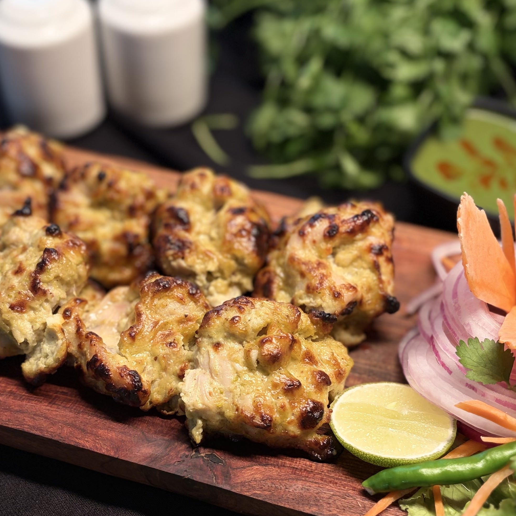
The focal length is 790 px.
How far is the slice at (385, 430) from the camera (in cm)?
27.4
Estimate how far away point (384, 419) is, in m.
0.267
